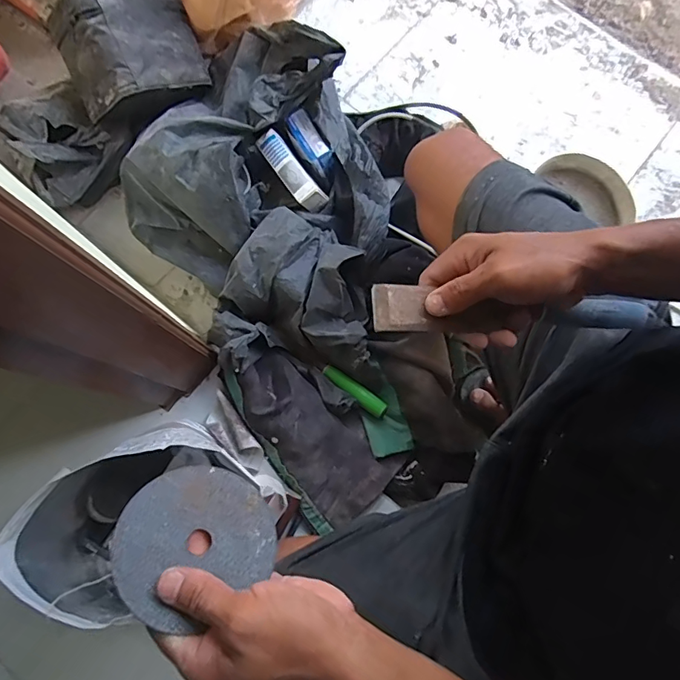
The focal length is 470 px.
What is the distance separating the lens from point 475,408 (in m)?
0.726

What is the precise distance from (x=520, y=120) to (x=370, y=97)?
28.1 centimetres

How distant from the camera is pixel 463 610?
43.2cm

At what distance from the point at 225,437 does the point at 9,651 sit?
1.337ft

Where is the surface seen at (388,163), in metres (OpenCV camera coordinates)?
(0.087, -0.315, 0.833)

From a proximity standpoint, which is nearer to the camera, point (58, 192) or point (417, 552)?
point (417, 552)

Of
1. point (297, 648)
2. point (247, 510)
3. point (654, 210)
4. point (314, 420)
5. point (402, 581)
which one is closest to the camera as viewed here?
point (297, 648)

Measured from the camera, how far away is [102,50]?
640mm

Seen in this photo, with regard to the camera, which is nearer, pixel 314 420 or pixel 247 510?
pixel 247 510

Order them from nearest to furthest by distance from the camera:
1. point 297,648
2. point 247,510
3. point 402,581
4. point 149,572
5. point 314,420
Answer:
1. point 297,648
2. point 149,572
3. point 247,510
4. point 402,581
5. point 314,420

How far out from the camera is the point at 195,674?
10.46 inches

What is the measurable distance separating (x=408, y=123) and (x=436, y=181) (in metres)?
0.268

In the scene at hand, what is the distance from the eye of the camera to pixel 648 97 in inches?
34.31

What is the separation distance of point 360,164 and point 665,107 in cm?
60.9

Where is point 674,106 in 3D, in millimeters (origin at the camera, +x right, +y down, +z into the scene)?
(617, -432, 863)

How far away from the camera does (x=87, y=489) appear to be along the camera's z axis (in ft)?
1.800

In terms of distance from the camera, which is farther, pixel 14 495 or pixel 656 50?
pixel 656 50

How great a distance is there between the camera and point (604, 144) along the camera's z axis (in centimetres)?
85.7

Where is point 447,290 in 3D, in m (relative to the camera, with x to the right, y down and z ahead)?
(0.082, -0.037, 0.355)

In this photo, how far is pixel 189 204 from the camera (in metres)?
0.666

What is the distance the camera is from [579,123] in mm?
866

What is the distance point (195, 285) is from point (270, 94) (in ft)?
1.052

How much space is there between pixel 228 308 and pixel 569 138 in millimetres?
689
